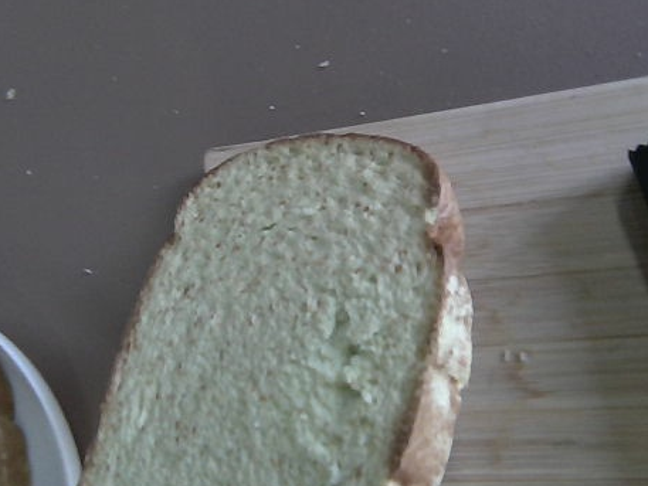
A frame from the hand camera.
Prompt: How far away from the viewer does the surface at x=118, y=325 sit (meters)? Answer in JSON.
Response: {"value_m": 0.289}

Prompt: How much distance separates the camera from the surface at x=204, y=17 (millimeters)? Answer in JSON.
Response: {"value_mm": 294}

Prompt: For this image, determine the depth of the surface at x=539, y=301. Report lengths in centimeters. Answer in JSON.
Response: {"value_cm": 22.6}

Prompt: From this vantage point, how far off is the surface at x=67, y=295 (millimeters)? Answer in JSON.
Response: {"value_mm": 298}

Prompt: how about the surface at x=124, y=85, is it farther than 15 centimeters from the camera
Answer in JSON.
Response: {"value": true}

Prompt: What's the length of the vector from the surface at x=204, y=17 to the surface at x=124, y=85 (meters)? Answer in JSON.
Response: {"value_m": 0.049}

